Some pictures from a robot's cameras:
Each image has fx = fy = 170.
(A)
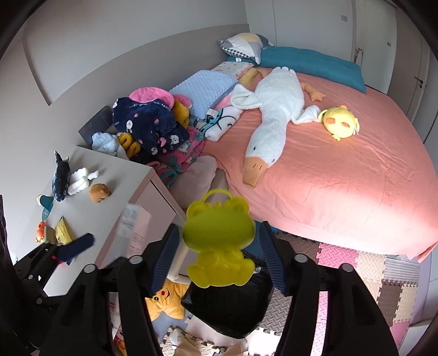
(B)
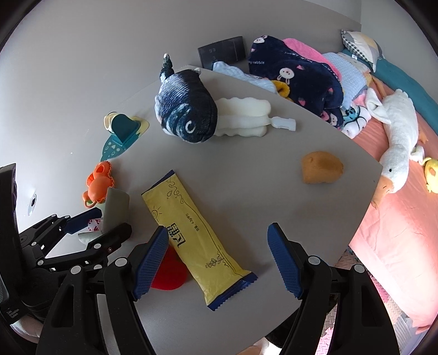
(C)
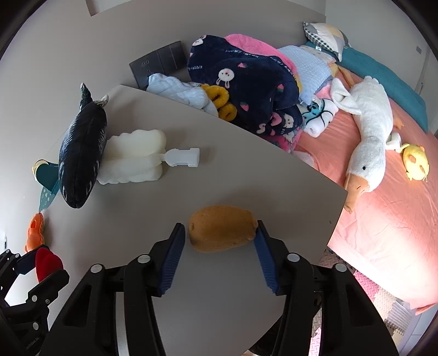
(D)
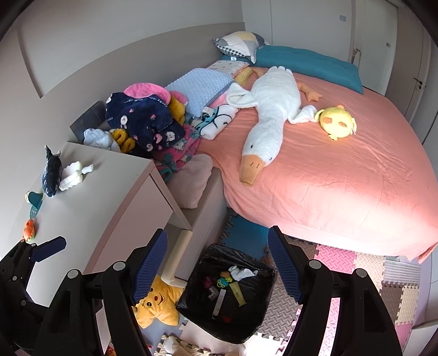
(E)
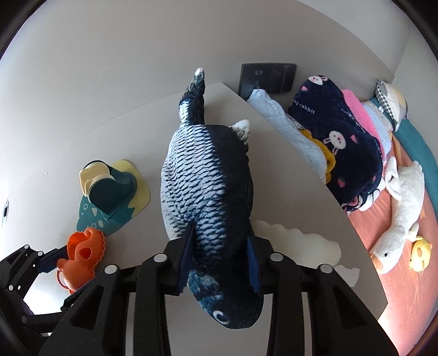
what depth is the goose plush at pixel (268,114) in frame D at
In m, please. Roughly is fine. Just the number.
0.69
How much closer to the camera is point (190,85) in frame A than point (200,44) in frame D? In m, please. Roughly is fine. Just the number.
0.29
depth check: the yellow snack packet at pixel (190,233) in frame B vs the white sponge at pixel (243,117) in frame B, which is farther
white sponge
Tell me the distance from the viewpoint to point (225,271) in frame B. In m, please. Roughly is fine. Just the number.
0.12
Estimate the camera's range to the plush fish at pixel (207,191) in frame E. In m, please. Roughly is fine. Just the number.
0.10
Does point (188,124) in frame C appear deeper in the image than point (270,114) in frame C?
no
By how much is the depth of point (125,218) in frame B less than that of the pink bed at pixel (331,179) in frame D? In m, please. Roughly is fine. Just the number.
0.42
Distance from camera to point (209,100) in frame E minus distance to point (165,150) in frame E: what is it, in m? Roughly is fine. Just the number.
0.05
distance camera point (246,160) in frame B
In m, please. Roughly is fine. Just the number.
0.19
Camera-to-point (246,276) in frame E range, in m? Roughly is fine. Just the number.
0.08
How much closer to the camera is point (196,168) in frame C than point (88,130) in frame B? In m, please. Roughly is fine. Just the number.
0.16
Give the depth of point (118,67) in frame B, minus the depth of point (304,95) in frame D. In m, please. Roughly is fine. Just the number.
-0.68
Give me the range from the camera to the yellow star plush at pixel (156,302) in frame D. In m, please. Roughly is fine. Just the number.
0.65
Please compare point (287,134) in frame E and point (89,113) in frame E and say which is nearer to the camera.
point (89,113) in frame E
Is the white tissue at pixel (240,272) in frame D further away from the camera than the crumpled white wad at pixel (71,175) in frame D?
yes
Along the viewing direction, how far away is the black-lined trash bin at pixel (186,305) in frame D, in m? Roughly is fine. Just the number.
0.56
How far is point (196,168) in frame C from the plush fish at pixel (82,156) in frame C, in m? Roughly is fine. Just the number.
0.11
